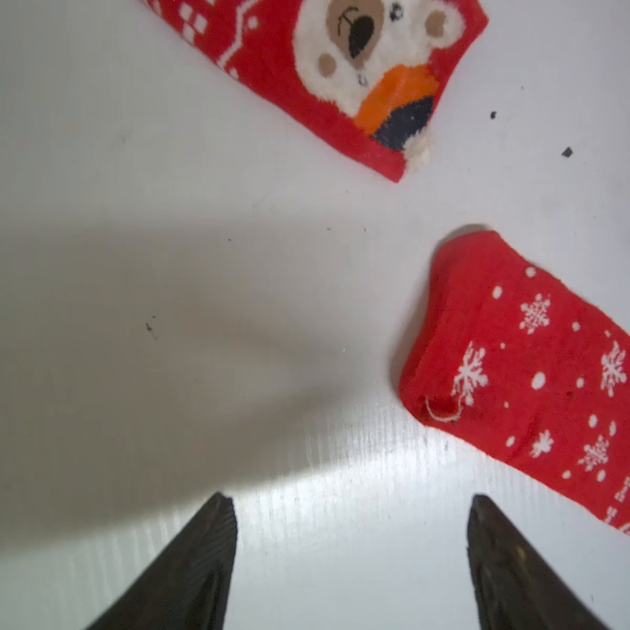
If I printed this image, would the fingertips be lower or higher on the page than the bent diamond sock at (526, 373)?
In the image, the fingertips appear lower than the bent diamond sock at (526, 373).
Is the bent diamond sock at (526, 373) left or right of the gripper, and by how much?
7.8 cm right, more or less.
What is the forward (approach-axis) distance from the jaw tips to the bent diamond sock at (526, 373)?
Roughly 6.6 cm ahead of the tips.
